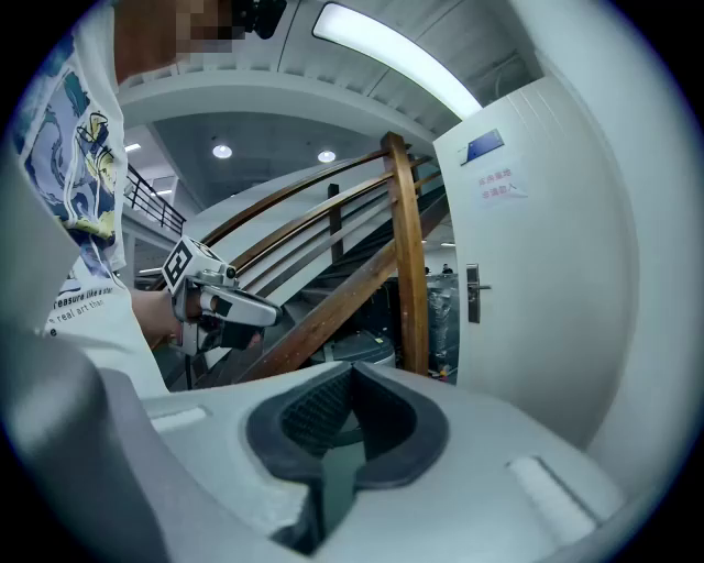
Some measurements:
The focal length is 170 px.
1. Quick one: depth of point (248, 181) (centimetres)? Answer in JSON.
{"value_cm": 181.0}
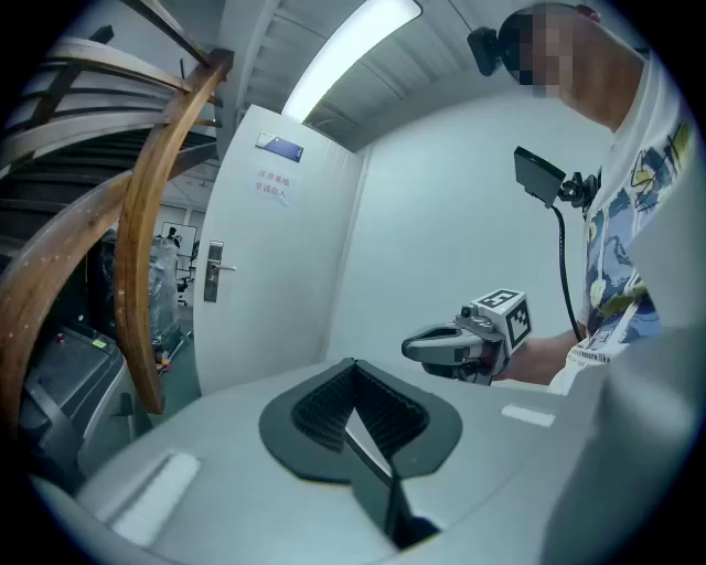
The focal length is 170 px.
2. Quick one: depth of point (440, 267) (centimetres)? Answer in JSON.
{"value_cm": 66.6}
